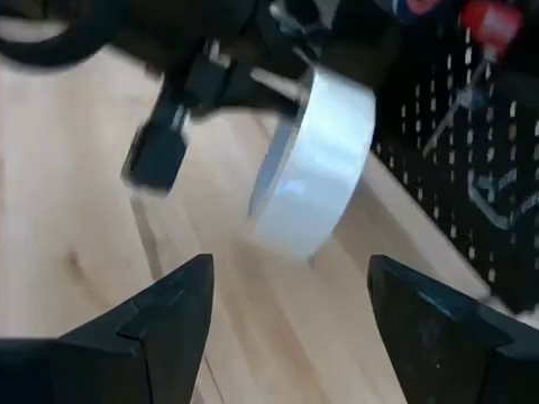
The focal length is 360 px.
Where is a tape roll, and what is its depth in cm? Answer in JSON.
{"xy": [314, 162], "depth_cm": 17.8}
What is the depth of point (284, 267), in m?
0.310
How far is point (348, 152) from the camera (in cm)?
18.2
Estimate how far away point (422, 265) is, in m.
0.360
